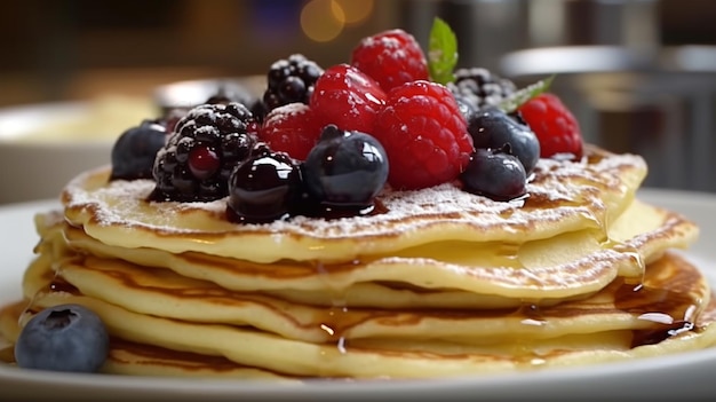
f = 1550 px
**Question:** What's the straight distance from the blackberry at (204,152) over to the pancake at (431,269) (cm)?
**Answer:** 4.9 centimetres

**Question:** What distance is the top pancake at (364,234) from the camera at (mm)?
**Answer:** 264 millimetres

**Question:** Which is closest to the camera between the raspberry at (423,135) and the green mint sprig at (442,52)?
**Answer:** the raspberry

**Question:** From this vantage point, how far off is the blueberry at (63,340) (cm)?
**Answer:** 26.6 centimetres

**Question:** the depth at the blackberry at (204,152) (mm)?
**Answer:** 281 millimetres

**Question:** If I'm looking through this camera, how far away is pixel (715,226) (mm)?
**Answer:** 396 millimetres

